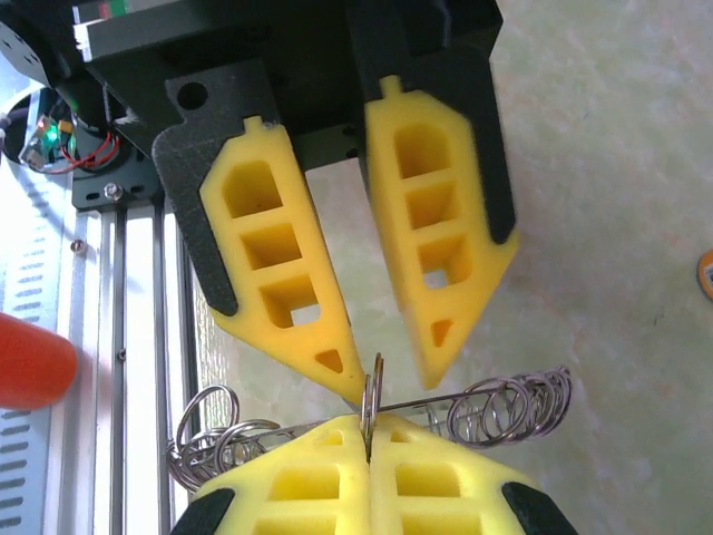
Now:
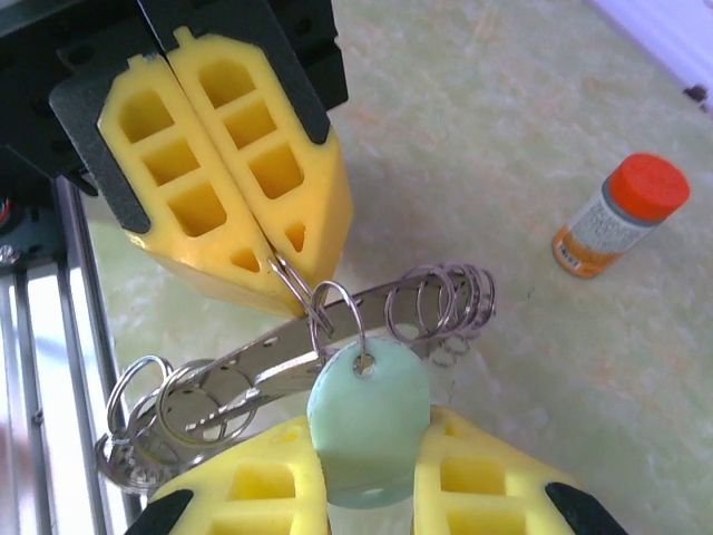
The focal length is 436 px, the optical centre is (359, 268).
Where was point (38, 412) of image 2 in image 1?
[122, 351]
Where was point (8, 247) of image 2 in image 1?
[112, 185]
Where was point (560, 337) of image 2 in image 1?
[687, 380]
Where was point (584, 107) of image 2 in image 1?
out of view
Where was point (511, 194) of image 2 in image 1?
[655, 195]
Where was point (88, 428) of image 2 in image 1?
[164, 381]
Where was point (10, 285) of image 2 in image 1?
[111, 222]
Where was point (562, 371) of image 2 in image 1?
[681, 421]
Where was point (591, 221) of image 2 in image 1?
out of view
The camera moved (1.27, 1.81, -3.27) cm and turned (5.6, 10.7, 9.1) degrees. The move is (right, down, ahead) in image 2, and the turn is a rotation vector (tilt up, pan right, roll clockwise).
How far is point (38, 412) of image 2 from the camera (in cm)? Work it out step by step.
In image 1: (122, 351)
Lens distortion: small
Without the rotation = (122, 351) rotated by (-5.6, -10.7, -9.1) degrees = (17, 461)
Parallax in y = 461 - 412 = 49 px
Pixels from centre = 461 - 268 = 193 px
Depth = (focal length · move down - pixels from centre · move ahead) / parallax = (436 · 1.81 - 193 · (-3.27)) / 49 = (789.16 - (-631.11)) / 49 = 1420.27 / 49 = 29.0 cm
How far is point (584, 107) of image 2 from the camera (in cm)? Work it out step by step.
In image 1: out of view, so can't triangulate
Depth by eye ≈ 51.5 cm
